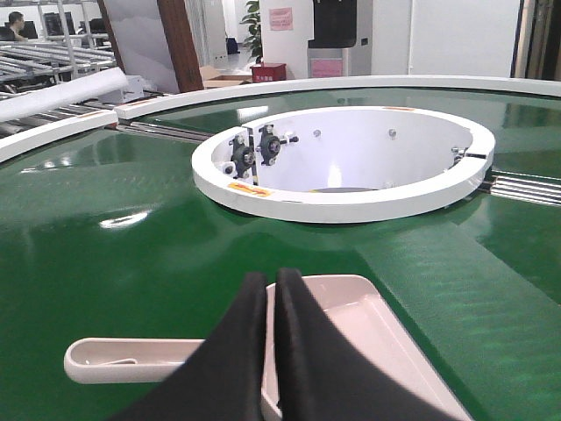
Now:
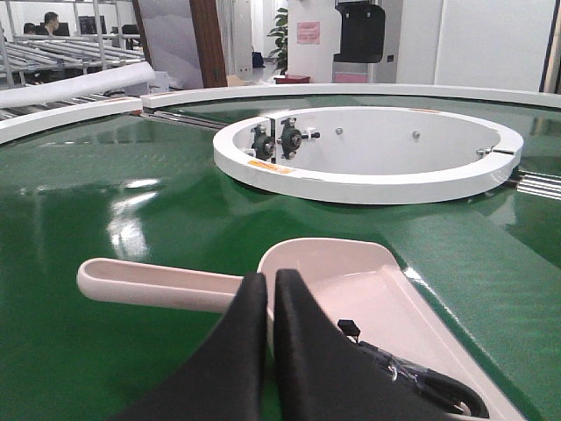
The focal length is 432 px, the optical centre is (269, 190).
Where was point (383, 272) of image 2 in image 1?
[364, 302]
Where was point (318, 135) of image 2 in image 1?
[297, 139]
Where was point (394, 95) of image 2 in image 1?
[370, 87]
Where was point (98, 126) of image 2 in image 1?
[74, 144]
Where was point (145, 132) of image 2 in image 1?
[122, 149]
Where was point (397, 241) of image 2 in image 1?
[377, 263]
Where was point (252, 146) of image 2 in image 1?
[232, 158]
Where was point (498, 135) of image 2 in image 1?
[471, 135]
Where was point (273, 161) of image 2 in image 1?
[254, 173]
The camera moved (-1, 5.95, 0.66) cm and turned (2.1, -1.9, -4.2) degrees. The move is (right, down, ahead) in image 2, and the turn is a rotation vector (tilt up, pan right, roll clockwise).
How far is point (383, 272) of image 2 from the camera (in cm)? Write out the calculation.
Match in image 1: (364, 302)
Lens distortion: small
Corrected for the turn = (364, 302) rotated by (-2.1, 1.9, 4.2) degrees = (371, 327)
Disparity in y = 327 − 272 = 55 px
Pixels from centre = 327 − 190 = 137 px
Depth = (focal length × move down − pixels from centre × move ahead) ÷ disparity = (432 × 5.95 − 137 × 0.66) ÷ 55 = (2570.4 − 90.42) ÷ 55 = 2479.98 ÷ 55 = 45.1 cm
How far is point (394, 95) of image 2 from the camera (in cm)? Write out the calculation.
Match in image 1: (370, 87)
Lens distortion: small
Corrected for the turn = (370, 87) rotated by (-2.1, 1.9, 4.2) degrees = (391, 111)
Disparity in y = 111 − 95 = 16 px
Pixels from centre = 111 − 190 = -79 px
Depth = (focal length × move down − pixels from centre × move ahead) ÷ disparity = (432 × 5.95 − (-79) × 0.66) ÷ 16 = (2570.4 − (-52.14)) ÷ 16 = 2622.54 ÷ 16 = 163.9 cm
